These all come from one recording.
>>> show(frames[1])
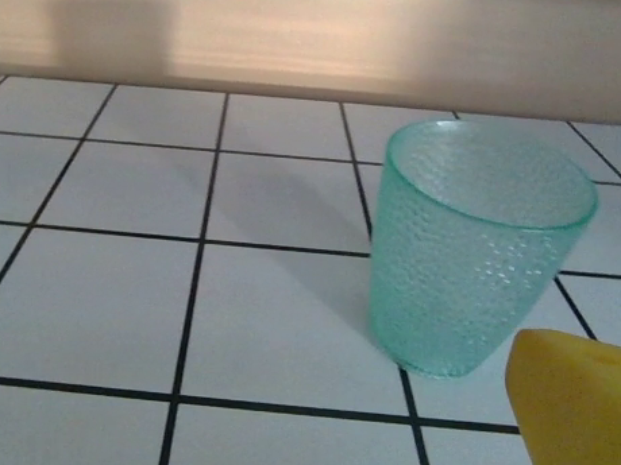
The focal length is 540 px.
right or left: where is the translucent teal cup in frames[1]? right
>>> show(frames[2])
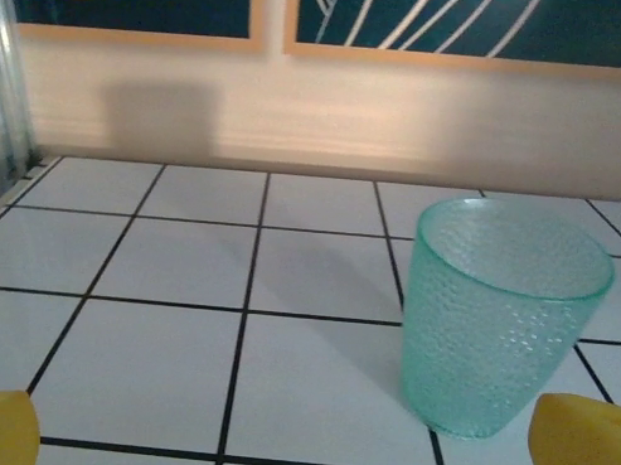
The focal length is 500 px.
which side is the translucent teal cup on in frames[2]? right
